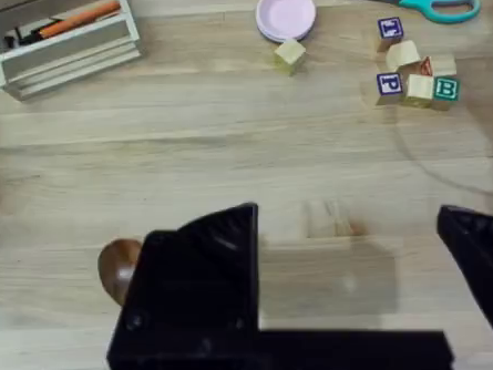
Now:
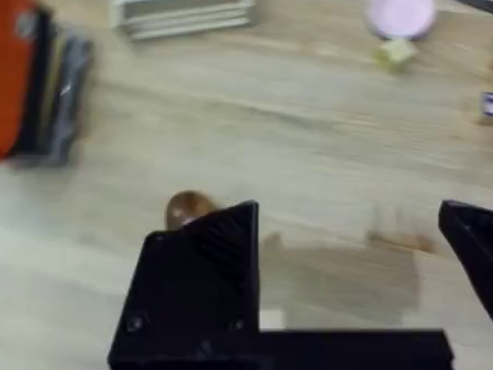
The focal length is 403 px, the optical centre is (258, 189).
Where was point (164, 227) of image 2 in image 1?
[102, 282]
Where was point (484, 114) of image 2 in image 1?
[381, 94]
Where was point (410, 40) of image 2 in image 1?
[299, 40]
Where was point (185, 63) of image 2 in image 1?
[84, 109]
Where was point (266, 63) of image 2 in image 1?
[167, 91]
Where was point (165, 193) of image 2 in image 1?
[94, 248]
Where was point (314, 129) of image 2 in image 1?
[229, 145]
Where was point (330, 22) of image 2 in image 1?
[220, 38]
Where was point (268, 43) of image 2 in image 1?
[164, 71]
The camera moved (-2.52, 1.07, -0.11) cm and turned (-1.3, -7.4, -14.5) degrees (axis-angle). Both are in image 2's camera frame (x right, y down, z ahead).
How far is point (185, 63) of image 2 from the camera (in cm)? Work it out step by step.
Same point in image 1: (84, 109)
Lens distortion: small
With the camera's turn undone = (84, 109) rotated by (1.3, 7.4, 14.5) degrees = (167, 70)
Shift in x = 167 − 185 = -18 px
Pixels from centre = 167 − 258 = -91 px
Depth = (focal length × move right − pixels from centre × move ahead) / shift = (403 × (-2.52) − (-91) × (-0.11)) / (-18) = (-1015.56 − 10.01) / (-18) = -1025.57 / (-18) = 57.0 cm
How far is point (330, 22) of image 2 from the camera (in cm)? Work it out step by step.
Same point in image 1: (220, 38)
Lens distortion: small
With the camera's turn undone = (220, 38) rotated by (1.3, 7.4, 14.5) degrees = (312, 29)
Shift in x = 312 − 330 = -18 px
Pixels from centre = 312 − 258 = 54 px
Depth = (focal length × move right − pixels from centre × move ahead) / shift = (403 × (-2.52) − 54 × (-0.11)) / (-18) = (-1015.56 − (-5.94)) / (-18) = -1009.62 / (-18) = 56.1 cm
